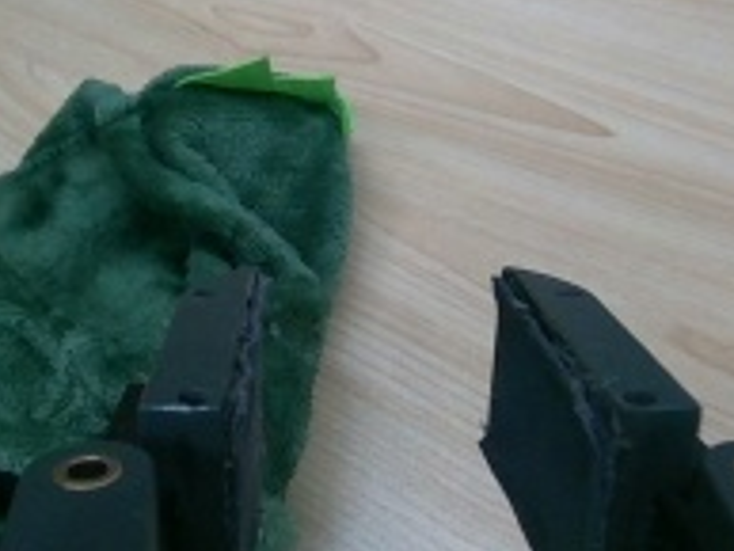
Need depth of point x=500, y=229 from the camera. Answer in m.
Maybe 0.212 m.

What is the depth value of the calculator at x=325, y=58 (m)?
There isn't a calculator in this view.

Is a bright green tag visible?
Yep.

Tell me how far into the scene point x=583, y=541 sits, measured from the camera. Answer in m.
Estimated at 0.079 m.

